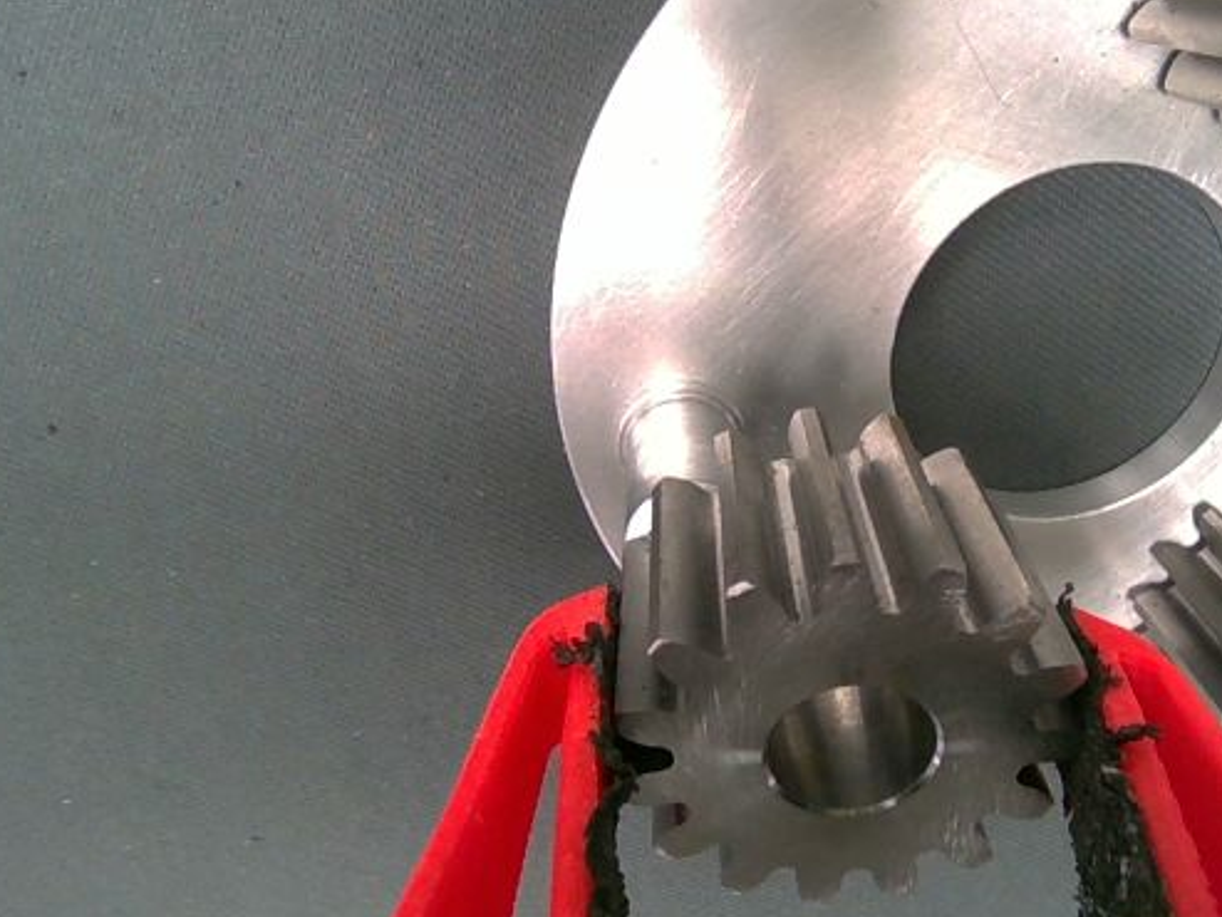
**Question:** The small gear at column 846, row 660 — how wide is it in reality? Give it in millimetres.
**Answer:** 39 mm

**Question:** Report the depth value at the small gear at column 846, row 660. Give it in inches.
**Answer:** 3.1 in

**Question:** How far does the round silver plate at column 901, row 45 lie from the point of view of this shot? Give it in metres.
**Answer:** 0.107 m

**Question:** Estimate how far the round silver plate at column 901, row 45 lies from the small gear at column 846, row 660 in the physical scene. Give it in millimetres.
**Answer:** 67 mm

